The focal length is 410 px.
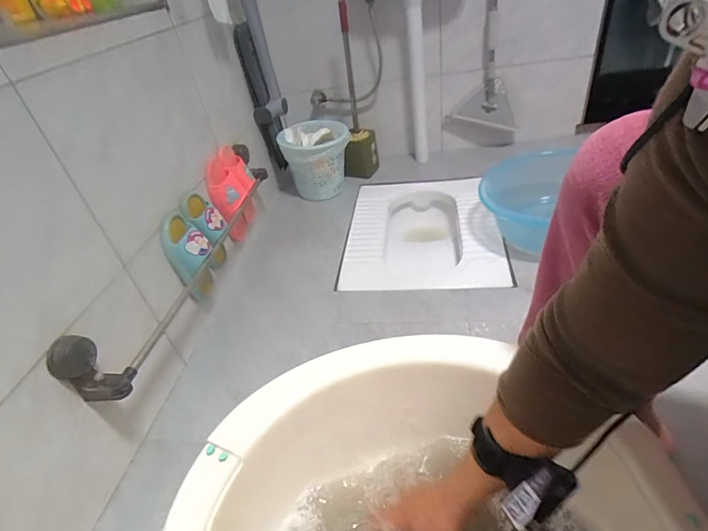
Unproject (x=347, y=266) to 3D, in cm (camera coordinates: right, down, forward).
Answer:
(-1.7, 0.2, 109.4)

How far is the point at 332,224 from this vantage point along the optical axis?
1.328 metres

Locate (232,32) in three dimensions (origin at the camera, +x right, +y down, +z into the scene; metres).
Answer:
(-0.341, -0.654, 1.138)

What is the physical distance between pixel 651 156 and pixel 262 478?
1.746 ft

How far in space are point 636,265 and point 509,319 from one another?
64.2 centimetres

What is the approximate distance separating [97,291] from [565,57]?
4.788 ft

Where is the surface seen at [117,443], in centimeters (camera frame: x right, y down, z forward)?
(-39.4, 29.6, 67.7)

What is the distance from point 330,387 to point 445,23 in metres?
1.265

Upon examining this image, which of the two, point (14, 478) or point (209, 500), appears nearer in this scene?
point (209, 500)

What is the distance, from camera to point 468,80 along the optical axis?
1.416 m

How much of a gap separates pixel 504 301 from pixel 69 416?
0.830 m

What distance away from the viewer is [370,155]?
4.897ft

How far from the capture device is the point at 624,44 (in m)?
1.443

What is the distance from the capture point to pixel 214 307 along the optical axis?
3.259 ft

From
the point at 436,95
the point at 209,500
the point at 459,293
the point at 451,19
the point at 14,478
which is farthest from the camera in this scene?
the point at 436,95

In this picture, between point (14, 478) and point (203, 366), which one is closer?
point (14, 478)

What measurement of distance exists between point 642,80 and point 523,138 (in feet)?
1.663

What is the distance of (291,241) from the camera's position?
1239mm

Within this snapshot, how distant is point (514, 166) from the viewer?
1139 millimetres

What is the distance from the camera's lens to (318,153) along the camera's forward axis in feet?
4.194

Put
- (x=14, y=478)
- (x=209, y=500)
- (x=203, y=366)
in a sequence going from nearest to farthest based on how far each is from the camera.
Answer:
(x=209, y=500), (x=14, y=478), (x=203, y=366)

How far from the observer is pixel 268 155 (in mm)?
1361

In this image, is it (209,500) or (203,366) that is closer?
(209,500)
